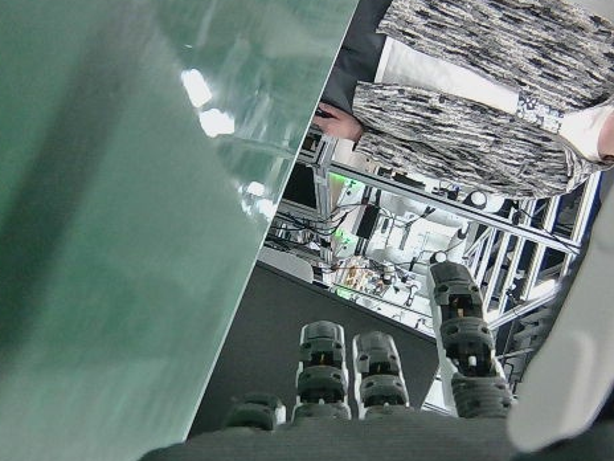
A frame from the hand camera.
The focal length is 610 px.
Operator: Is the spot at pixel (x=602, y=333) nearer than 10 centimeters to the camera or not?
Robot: yes
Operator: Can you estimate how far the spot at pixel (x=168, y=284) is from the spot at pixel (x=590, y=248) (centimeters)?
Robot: It comes to 14.8 centimeters.
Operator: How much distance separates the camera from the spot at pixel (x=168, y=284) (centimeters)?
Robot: Depth: 20.6 centimeters.
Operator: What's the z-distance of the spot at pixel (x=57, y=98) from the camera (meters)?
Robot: That's 0.119 meters.
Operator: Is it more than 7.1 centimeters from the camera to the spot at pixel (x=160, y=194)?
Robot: yes
